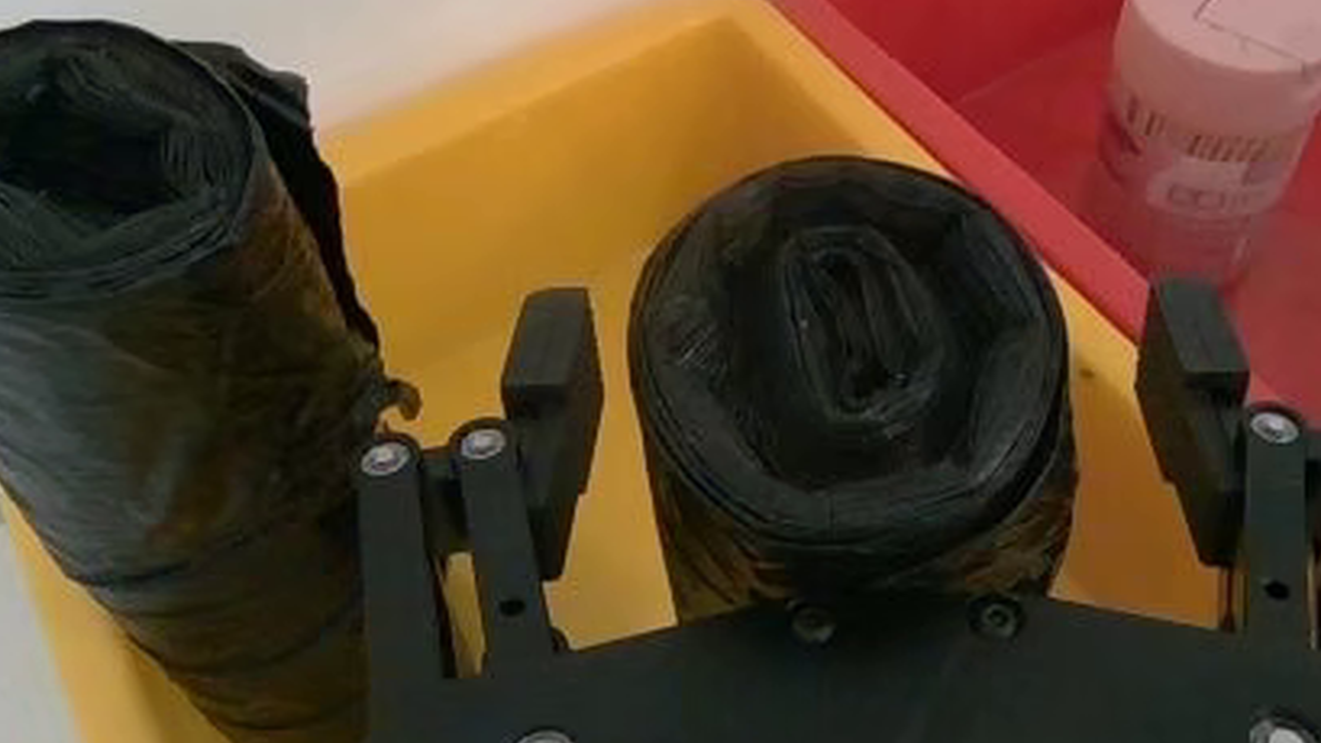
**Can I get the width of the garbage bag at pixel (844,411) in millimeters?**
about 48 millimeters

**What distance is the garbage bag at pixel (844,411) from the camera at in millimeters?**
about 133 millimeters

